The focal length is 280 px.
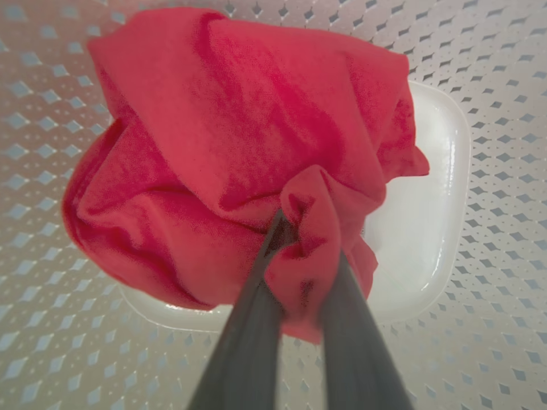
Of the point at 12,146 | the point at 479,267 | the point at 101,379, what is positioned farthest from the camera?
the point at 479,267

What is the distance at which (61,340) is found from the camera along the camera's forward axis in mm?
148

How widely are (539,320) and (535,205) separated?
0.073m

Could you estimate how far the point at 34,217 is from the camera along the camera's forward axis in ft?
0.450

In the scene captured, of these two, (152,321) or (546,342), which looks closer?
(546,342)

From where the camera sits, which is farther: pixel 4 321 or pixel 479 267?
pixel 479 267

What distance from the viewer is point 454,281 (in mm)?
220

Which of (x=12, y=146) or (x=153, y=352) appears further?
(x=153, y=352)

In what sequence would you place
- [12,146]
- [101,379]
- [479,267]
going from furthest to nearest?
[479,267]
[101,379]
[12,146]

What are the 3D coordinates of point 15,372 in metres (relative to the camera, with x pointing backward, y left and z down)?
(-0.124, 0.106, 0.069)

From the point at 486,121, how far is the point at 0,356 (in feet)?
0.971

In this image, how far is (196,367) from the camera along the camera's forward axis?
0.618ft

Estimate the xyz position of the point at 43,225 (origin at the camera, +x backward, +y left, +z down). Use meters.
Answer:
(-0.142, 0.107, 0.009)

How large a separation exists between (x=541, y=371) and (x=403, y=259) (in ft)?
0.358

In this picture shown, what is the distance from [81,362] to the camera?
6.00 inches

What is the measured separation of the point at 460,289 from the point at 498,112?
139 mm

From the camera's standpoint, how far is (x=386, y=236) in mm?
223

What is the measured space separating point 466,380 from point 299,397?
10.9 cm

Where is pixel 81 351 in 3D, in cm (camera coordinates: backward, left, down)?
(-15.5, 9.8, 7.5)

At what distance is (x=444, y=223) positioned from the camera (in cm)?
22.1

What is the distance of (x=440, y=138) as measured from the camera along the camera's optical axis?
20.6 cm

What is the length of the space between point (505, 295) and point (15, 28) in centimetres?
29.2

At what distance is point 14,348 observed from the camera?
0.416 feet
